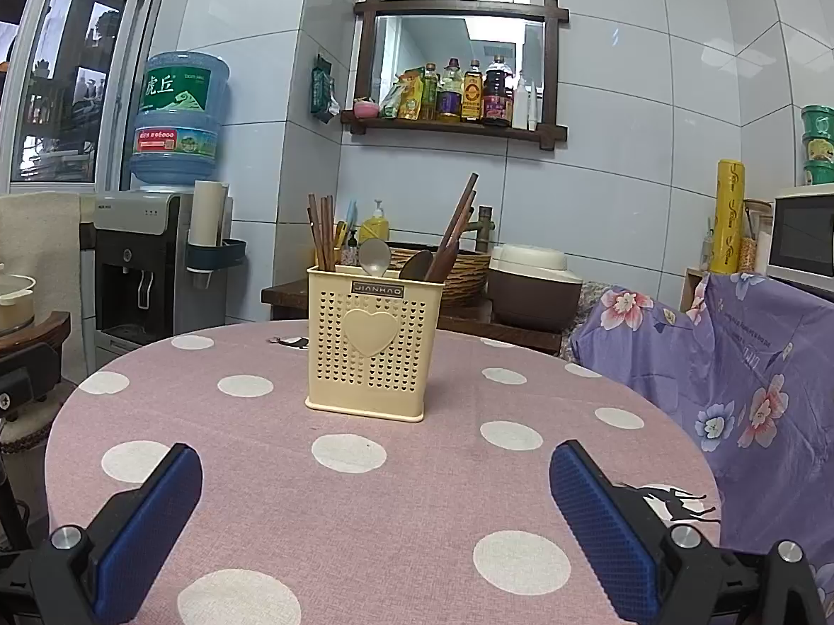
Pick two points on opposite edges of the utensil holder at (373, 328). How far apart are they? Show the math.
Physical span ≈ 13.2 cm
Edges: (308, 335), (431, 350)
Span in the image = sqrt((431 - 308)^2 + (350 - 335)^2) = 124 px
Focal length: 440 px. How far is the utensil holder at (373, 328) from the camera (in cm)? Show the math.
Depth = focal length * physical span / span in the image = 440 * 13.2 / 124 = 46.8 cm
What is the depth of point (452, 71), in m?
1.286
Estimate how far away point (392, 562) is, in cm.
25.9
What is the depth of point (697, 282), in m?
1.148
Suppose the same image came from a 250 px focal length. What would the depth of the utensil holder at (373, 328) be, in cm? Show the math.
Depth = focal length * physical span / span in the image = 250 * 13.2 / 124 = 26.6 cm
